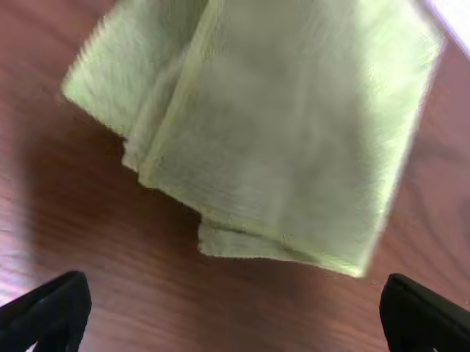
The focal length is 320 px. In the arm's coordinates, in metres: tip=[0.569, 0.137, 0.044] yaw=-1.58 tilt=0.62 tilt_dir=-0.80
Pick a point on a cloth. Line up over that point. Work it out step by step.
Cloth: at (257, 94)
Going straight down, the gripper lands at: (175, 246)
Gap right in the image ≈ 0.023 m
Gap up in the image ≈ 0.065 m
Image right, in the arm's axes = (cos(yaw), sin(yaw)) = (cos(-1.58), sin(-1.58)) = (-0.009, -1.000)
Image up, in the arm's axes = (-sin(yaw), cos(yaw)) = (1.000, -0.009)
Move = gap right × image right + gap up × image up = 0.023 × (-0.009, -1.000) + 0.065 × (1.000, -0.009) = (0.065, -0.024) m
Goal = tip + move = (0.569, 0.137) + (0.065, -0.024) = (0.634, 0.113) m
Distance to move = √(0.065² + (-0.024)²) = 0.069 m
Already lined up (within 0.02 m)? 0.069 ≥ 0.02, so no
